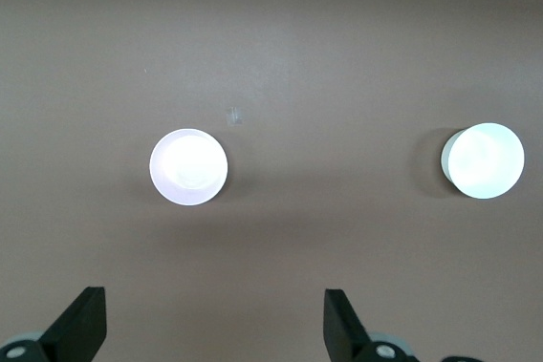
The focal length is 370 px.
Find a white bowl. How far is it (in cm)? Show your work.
Position in the image: (485, 160)
Endpoints: (471, 126), (495, 197)
Size in the image = sqrt((495 - 471)**2 + (197 - 126)**2) = 75 px
True size ~ 12.2 cm
Depth = focal length * true size / size in the image = 370 * 12.2 / 75 = 60.2 cm
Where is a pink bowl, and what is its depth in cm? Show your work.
Position in the image: (187, 167)
Endpoints: (149, 167), (228, 167)
Size in the image = 228 - 149 = 79 px
True size ~ 12.4 cm
Depth = focal length * true size / size in the image = 370 * 12.4 / 79 = 58.1 cm
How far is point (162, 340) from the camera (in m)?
0.640
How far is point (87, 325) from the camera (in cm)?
13.2
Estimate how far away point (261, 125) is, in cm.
60.3
